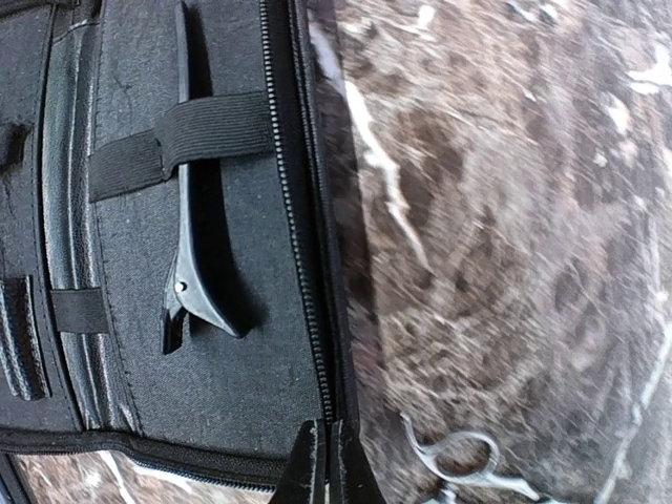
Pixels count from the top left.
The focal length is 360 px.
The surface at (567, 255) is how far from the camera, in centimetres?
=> Approximately 10.5 cm
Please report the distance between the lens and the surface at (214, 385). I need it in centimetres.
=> Approximately 10.9 cm
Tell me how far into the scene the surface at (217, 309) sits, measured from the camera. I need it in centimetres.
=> Approximately 9.7 cm
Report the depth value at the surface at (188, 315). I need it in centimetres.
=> Approximately 10.7 cm
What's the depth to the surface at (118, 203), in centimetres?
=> Approximately 10.9 cm
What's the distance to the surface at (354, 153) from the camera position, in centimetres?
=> Approximately 11.1 cm
